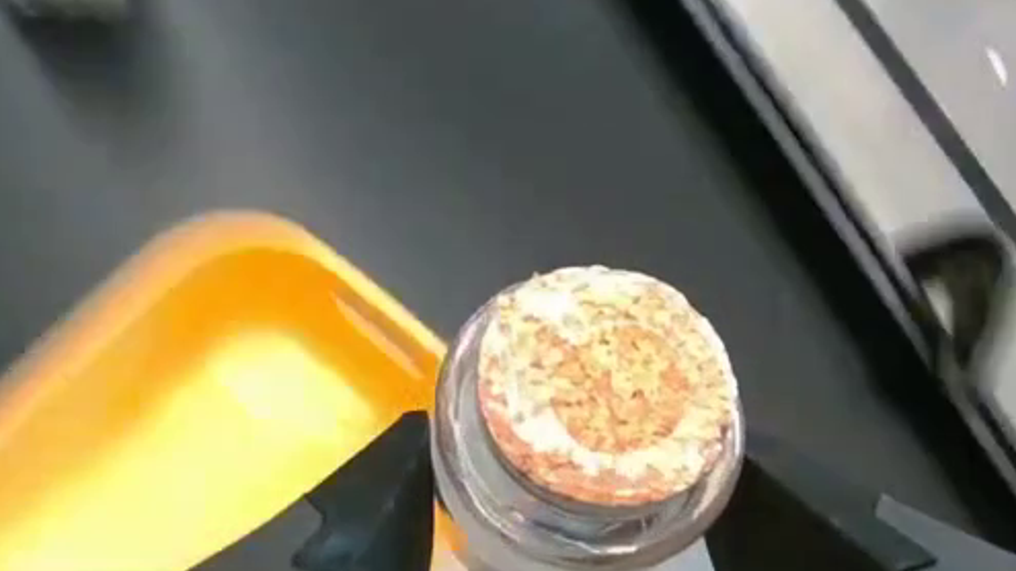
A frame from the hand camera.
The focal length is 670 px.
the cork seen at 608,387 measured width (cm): 3.1
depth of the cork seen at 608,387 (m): 0.078
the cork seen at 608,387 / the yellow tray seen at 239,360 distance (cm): 17.9
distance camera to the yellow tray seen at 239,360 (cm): 22.6
